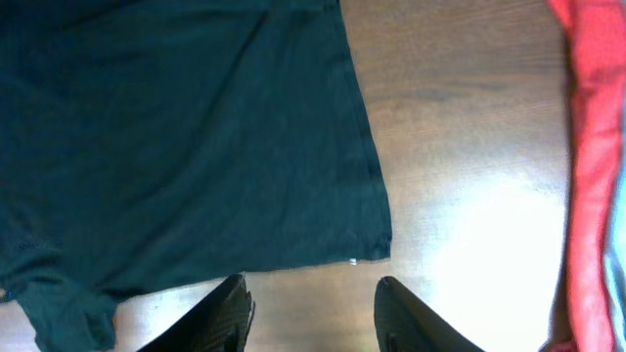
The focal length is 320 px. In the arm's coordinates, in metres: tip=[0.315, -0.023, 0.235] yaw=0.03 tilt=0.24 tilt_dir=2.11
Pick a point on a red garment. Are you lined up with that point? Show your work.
Red garment: pixel (592, 18)
Going straight down, the gripper lands at: (339, 157)
Gap right in the image ≈ 0.209 m
Gap up in the image ≈ 0.128 m
Image right, in the arm's axes = (cos(yaw), sin(yaw)) = (cos(0.03), sin(0.03)) = (1.000, 0.030)
Image up, in the arm's axes = (-sin(yaw), cos(yaw)) = (-0.030, 1.000)
Move = gap right × image right + gap up × image up = 0.209 × (1.000, 0.030) + 0.128 × (-0.030, 1.000) = (0.205, 0.134) m
New position = tip + move = (0.315, -0.023) + (0.205, 0.134) = (0.520, 0.111) m
Length of the move = √(0.205² + 0.134²) = 0.245 m
Lined up (within 0.02 m)? 0.245 ≥ 0.02, so no
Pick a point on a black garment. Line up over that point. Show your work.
Black garment: pixel (190, 167)
Going straight down, the gripper lands at: (339, 157)
Gap right in the image ≈ -0.168 m
Gap up in the image ≈ -0.015 m
Image right, in the arm's axes = (cos(yaw), sin(yaw)) = (cos(0.03), sin(0.03)) = (1.000, 0.030)
Image up, in the arm's axes = (-sin(yaw), cos(yaw)) = (-0.030, 1.000)
Move = gap right × image right + gap up × image up = -0.168 × (1.000, 0.030) + (-0.015) × (-0.030, 1.000) = (-0.168, -0.020) m
New position = tip + move = (0.315, -0.023) + (-0.168, -0.020) = (0.147, -0.043) m
Length of the move = √((-0.168)² + (-0.020)²) = 0.169 m
Lined up already (within 0.02 m)? 0.169 ≥ 0.02, so no
